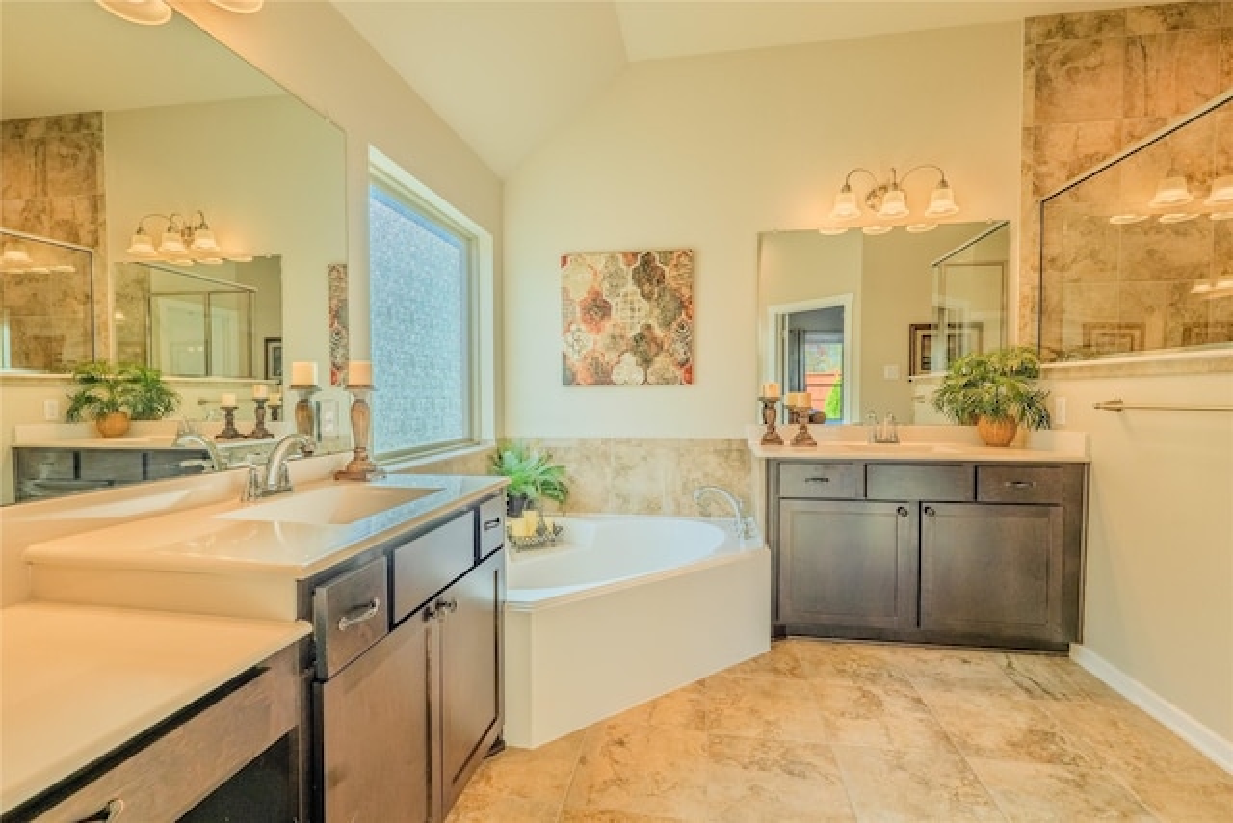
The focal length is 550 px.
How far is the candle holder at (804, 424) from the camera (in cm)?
285.4
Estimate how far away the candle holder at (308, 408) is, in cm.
176.1
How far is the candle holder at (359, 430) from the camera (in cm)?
182.3
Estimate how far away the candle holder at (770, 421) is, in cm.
291.4
